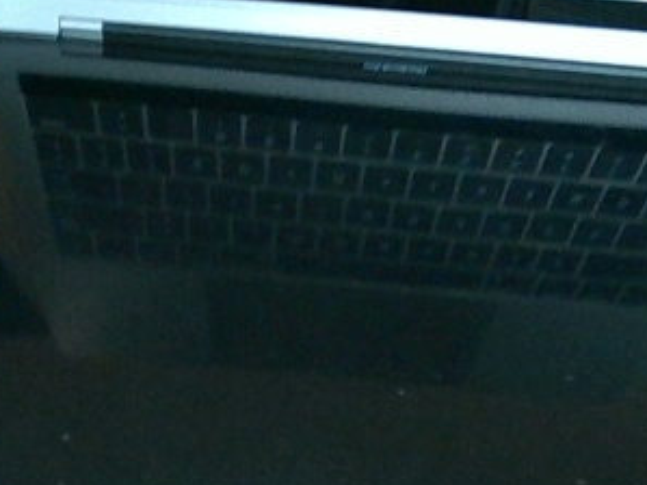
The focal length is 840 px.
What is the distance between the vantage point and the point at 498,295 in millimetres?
192

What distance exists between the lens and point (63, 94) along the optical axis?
25.6cm

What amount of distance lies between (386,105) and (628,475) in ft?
0.494

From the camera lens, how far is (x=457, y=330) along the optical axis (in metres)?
0.181

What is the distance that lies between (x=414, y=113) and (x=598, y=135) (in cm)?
5.6

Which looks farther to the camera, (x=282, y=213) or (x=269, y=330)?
(x=282, y=213)

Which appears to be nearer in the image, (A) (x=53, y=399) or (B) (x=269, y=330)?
(A) (x=53, y=399)

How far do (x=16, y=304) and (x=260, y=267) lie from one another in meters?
0.055

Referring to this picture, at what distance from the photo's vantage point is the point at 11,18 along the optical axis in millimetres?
286

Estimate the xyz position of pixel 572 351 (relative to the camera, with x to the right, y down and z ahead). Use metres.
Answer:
(0.051, 0.023, 0.178)

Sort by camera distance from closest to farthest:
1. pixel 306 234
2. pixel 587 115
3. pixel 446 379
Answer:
pixel 446 379
pixel 306 234
pixel 587 115

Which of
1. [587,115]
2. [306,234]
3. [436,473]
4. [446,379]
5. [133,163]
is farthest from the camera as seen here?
[587,115]

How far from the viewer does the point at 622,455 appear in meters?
0.155

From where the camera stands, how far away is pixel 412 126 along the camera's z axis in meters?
0.259

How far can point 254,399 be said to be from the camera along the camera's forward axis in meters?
0.157

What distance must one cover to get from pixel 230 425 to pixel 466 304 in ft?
0.210

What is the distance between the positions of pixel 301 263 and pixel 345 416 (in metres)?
0.049

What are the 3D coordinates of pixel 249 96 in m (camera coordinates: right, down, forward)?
(-0.024, -0.046, 0.267)

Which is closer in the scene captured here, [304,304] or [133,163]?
[304,304]

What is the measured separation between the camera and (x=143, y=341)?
0.166 m

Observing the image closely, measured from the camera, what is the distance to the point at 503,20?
29.0 centimetres

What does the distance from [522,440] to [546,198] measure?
92 millimetres

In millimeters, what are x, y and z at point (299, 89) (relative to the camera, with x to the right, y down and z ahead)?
(-8, -49, 275)
